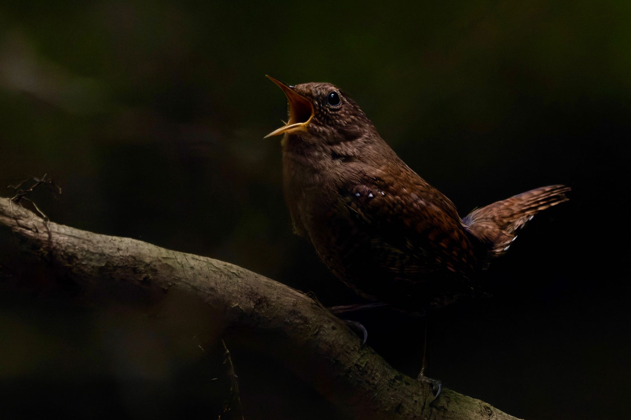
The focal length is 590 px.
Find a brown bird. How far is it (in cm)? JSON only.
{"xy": [387, 210], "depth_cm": 13.6}
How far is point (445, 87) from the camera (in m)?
0.154
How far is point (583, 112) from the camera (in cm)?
16.3
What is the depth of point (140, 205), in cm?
12.2
